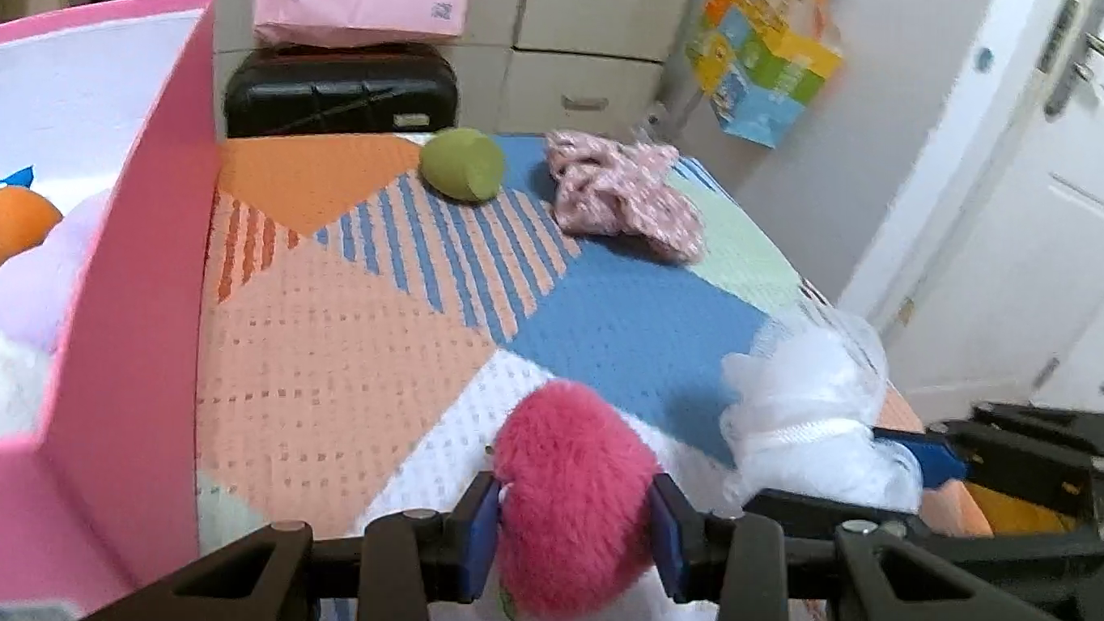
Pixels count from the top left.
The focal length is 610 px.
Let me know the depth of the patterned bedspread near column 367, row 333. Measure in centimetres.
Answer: 24.8
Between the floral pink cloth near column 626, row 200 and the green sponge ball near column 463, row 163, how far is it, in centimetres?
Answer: 9.0
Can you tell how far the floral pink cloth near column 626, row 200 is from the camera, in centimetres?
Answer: 30.6
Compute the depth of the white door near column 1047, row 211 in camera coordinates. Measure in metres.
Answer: 0.753
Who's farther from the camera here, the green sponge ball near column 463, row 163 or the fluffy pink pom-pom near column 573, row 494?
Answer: green sponge ball
